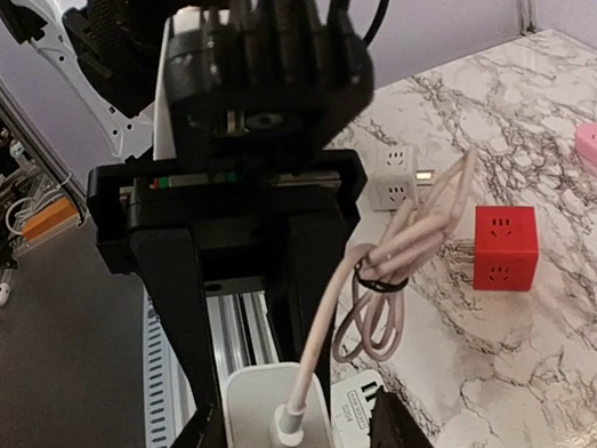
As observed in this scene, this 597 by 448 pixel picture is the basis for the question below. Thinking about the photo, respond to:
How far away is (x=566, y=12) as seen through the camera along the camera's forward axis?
0.575m

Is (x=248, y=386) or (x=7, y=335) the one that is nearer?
(x=248, y=386)

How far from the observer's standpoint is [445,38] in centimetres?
70.4

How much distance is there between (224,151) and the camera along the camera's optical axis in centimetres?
8.8

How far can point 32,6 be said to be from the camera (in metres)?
0.246

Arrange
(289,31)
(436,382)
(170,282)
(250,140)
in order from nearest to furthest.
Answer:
(289,31), (250,140), (170,282), (436,382)

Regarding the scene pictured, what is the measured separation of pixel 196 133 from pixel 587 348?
1.191 ft

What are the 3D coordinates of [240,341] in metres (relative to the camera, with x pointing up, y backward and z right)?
(-0.126, -0.409, -0.062)

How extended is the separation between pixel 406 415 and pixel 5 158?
1416 mm

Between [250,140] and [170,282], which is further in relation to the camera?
[170,282]

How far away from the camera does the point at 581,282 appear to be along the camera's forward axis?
0.313 metres

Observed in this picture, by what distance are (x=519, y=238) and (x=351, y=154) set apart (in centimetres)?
24.1

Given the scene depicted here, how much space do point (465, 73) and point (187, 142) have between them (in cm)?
66.1

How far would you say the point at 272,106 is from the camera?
6.4cm

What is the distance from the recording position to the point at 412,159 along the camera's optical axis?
0.428 m

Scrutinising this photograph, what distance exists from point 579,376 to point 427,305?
0.163 meters

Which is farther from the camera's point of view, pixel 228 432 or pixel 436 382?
pixel 436 382

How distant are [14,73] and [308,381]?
2.441ft

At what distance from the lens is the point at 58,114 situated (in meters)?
0.615

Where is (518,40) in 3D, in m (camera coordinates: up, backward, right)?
(0.356, -0.634, 0.435)

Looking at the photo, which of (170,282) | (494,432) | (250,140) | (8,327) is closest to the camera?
(250,140)

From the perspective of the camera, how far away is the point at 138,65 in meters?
0.182

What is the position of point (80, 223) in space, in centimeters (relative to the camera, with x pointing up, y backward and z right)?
(0.1, -69.9, -43.1)
